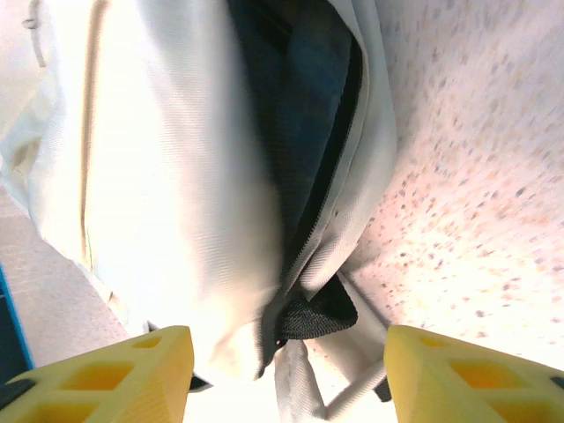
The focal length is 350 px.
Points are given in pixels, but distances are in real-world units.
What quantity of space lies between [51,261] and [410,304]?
20.73 inches

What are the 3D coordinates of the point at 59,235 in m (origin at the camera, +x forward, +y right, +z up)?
(0.233, -0.153, -0.014)

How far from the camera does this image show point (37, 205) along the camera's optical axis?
0.735 feet

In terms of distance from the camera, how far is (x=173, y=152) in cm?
14.5

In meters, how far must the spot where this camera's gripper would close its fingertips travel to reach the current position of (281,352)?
0.10

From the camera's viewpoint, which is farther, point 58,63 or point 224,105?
point 58,63

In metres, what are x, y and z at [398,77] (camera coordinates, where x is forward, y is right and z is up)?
(0.169, 0.057, 0.068)

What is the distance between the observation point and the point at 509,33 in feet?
0.46

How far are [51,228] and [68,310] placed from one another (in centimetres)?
33.2

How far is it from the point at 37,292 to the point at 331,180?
0.63 meters

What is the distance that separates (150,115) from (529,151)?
0.16 m

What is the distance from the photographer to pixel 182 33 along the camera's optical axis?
140 mm

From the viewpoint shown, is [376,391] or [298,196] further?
[376,391]

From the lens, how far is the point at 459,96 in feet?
0.51

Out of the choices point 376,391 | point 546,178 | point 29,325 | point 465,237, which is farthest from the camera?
point 29,325

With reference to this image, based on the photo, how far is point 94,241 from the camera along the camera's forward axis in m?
0.21

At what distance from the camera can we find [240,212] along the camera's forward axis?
14.5 centimetres

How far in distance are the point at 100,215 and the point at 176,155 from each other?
0.269 ft

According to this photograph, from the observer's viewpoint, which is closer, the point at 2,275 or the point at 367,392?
the point at 367,392

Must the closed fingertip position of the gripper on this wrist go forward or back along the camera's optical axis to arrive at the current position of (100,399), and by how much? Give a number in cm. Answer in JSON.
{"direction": "back", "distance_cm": 3.5}

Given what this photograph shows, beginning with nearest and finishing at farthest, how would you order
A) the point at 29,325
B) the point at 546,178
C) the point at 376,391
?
1. the point at 546,178
2. the point at 376,391
3. the point at 29,325

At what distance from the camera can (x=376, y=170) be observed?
0.14 m

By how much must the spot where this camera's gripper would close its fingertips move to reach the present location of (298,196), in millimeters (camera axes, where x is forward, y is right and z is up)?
(61, 5, 43)

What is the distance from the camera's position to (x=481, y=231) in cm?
15.6

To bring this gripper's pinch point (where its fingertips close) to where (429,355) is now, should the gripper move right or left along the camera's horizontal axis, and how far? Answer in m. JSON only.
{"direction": "right", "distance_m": 0.029}

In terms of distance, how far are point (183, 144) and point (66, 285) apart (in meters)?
0.45

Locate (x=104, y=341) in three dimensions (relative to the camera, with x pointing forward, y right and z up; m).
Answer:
(0.430, -0.225, -0.159)
